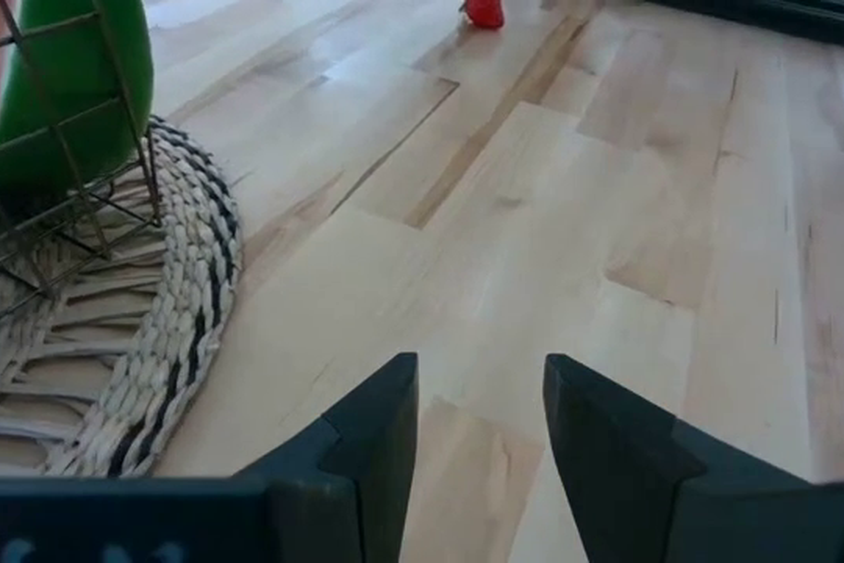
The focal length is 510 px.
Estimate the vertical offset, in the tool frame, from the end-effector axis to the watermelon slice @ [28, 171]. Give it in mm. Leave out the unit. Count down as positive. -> -34
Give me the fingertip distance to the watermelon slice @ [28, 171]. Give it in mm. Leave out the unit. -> 174
